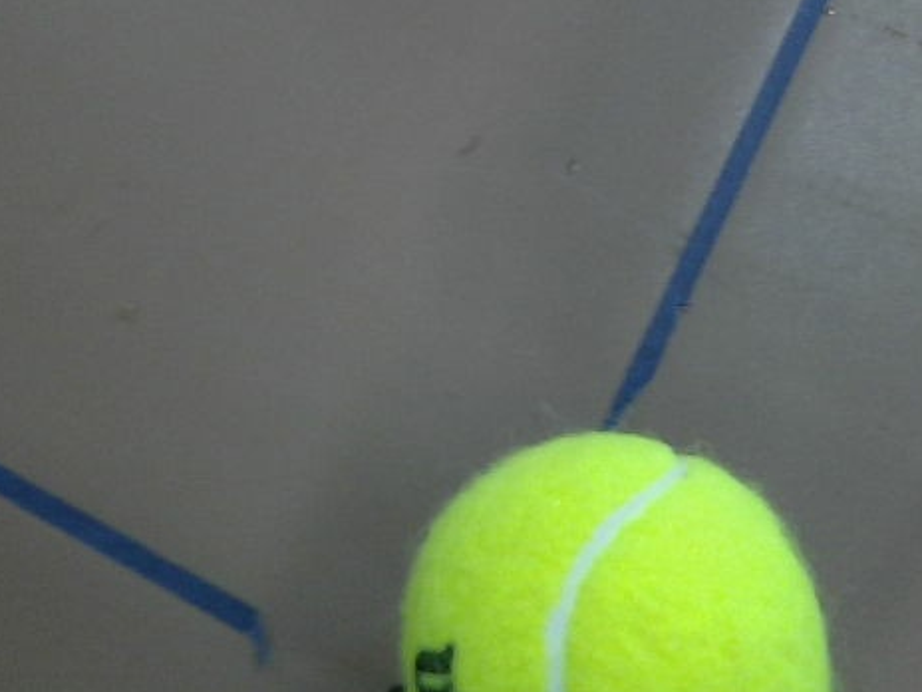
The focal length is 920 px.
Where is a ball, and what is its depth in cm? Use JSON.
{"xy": [605, 575], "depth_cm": 14.2}
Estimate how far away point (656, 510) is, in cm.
14.7
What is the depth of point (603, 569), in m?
0.142
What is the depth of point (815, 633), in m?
0.153
